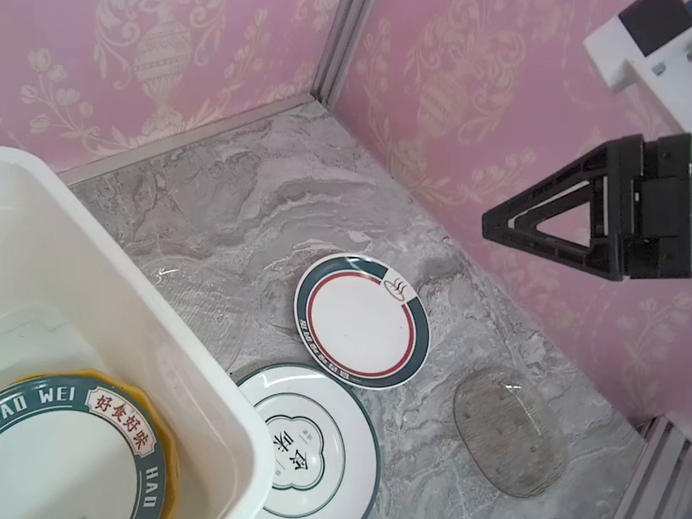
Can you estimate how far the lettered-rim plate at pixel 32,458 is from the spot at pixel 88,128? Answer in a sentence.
The direct distance between the spot at pixel 88,128 and the lettered-rim plate at pixel 32,458 works out to 37.7 cm.
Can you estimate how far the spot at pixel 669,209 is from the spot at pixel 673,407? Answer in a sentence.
Measured point to point, the spot at pixel 673,407 and the spot at pixel 669,209 are 58.4 cm apart.
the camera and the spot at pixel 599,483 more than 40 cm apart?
yes
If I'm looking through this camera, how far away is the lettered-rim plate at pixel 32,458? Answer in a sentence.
The z-distance from the camera to the lettered-rim plate at pixel 32,458 is 35.2 cm.
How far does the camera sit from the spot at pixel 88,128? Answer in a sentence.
The distance between the lens and the spot at pixel 88,128 is 56.4 cm.
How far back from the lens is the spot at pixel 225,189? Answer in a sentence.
The spot at pixel 225,189 lies at roughly 63.9 cm from the camera.
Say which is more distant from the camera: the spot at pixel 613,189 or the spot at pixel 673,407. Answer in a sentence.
Given the spot at pixel 613,189 and the spot at pixel 673,407, the farther one from the lens is the spot at pixel 673,407.
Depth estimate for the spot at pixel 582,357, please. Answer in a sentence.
Measured from the camera, the spot at pixel 582,357 is 72.9 cm away.
